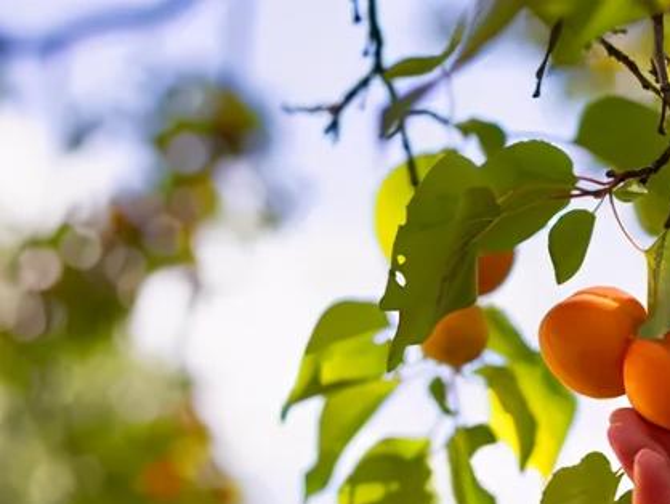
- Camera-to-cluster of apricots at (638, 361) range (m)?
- 0.772 metres
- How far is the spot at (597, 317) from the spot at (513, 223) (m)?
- 0.056 metres
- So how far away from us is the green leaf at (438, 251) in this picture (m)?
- 0.785 metres
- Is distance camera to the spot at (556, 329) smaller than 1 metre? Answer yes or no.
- Yes
